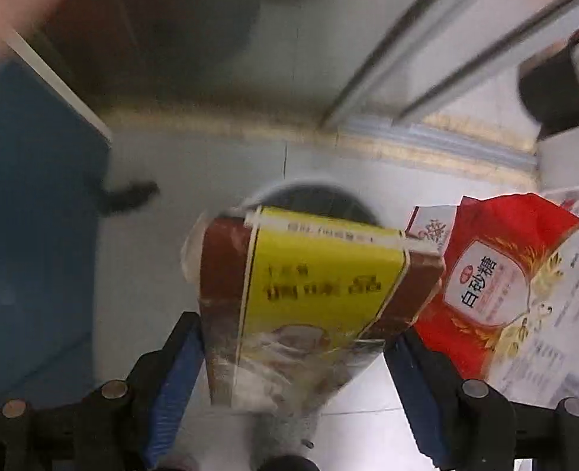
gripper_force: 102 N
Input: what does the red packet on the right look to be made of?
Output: shiny, crinkly plastic or foil
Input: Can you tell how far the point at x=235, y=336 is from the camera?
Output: 96 mm.
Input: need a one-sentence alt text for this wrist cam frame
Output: A robot gripper holds a yellow and brown package above a pale surface, with a shiny red packet to the right.
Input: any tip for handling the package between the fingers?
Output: grip gently so it doesn't crush
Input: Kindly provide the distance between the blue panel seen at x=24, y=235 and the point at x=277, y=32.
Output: 420 mm.
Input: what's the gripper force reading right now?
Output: The gripper force reads 102 N.
